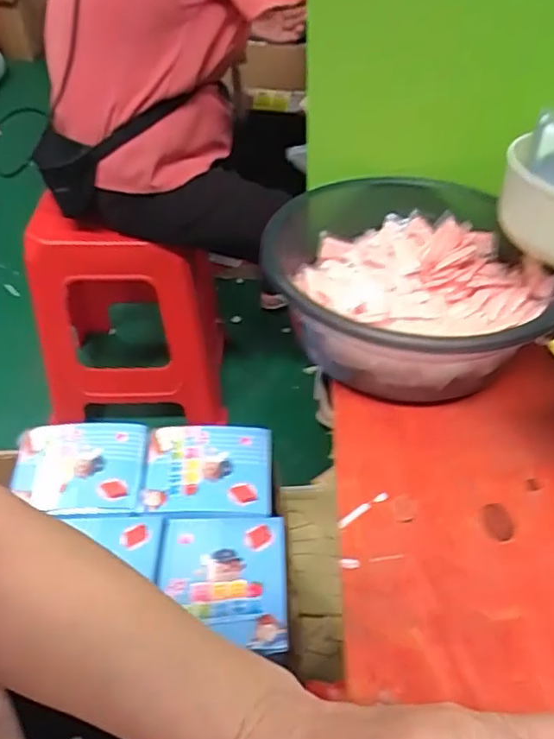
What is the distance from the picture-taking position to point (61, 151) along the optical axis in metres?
1.030

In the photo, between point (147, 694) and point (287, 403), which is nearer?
point (147, 694)

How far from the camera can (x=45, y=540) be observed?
0.940 ft

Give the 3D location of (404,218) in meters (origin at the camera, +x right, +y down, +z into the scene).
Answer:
(0.129, -0.152, 0.608)

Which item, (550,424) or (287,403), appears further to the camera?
(287,403)

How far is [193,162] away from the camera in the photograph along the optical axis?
1.029 metres

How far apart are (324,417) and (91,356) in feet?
2.234

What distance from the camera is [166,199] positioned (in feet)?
3.423

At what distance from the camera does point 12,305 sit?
1737 millimetres

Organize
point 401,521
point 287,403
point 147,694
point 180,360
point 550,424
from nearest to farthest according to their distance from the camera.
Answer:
1. point 147,694
2. point 401,521
3. point 550,424
4. point 180,360
5. point 287,403

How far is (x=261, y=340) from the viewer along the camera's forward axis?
1.603 metres

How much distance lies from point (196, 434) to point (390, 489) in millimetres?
429

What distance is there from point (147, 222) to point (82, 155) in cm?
14.2

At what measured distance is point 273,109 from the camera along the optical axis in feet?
4.621

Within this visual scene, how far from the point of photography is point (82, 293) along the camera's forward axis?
152.2 cm

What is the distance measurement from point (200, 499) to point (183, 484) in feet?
0.107

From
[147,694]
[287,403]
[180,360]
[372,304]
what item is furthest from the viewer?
[287,403]

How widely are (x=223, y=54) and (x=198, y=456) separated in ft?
2.256

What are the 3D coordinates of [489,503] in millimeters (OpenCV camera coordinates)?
(161, 101, 444)

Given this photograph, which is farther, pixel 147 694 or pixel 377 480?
pixel 377 480

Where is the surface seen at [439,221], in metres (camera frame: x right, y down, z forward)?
(0.165, -0.149, 0.608)

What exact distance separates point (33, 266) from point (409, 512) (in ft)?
3.027

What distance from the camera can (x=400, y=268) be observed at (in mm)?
598
